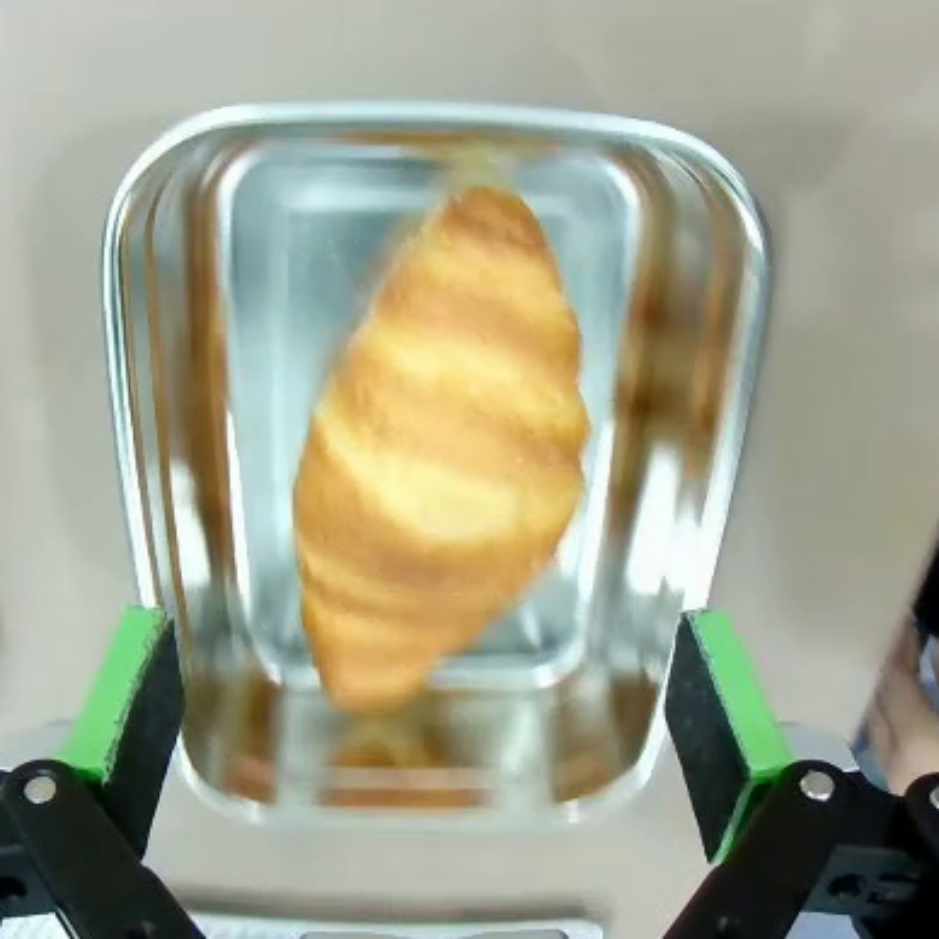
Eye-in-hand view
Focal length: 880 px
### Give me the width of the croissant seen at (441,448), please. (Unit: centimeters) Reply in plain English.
The breadth of the croissant seen at (441,448) is about 6.3 centimeters.

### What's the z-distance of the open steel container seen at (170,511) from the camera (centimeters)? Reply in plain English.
The distance from the camera to the open steel container seen at (170,511) is 19.2 centimeters.

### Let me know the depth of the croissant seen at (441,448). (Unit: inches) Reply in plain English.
From the lens, the croissant seen at (441,448) is about 7.2 inches away.

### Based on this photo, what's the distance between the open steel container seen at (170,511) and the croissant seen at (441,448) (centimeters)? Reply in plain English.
The vector from the open steel container seen at (170,511) to the croissant seen at (441,448) has a length of 6.4 centimeters.

